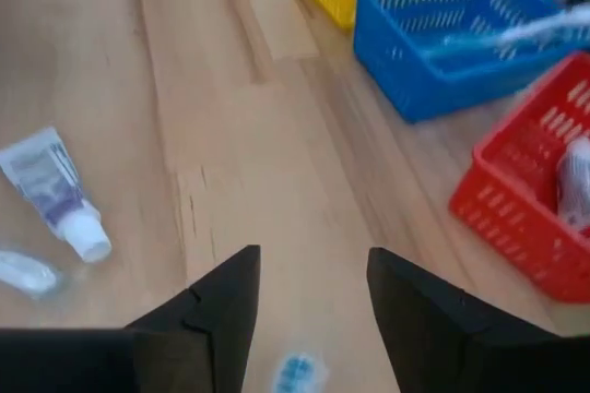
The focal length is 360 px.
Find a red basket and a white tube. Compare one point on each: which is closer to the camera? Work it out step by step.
Red basket: at (582, 103), depth ≈ 25.9 cm
White tube: at (36, 165), depth ≈ 20.0 cm
Compare the depths: 20.0 < 25.9
Closer to the camera: white tube
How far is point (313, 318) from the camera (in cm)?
18.9
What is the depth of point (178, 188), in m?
0.22
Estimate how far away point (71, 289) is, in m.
0.18
